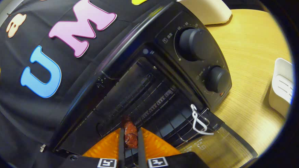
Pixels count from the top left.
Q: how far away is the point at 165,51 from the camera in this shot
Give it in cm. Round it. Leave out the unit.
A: 10
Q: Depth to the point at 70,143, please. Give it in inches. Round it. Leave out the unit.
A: 6
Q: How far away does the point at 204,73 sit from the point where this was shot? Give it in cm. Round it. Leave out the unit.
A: 12
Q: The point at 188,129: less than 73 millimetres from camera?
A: nope
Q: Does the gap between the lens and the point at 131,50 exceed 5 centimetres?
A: yep
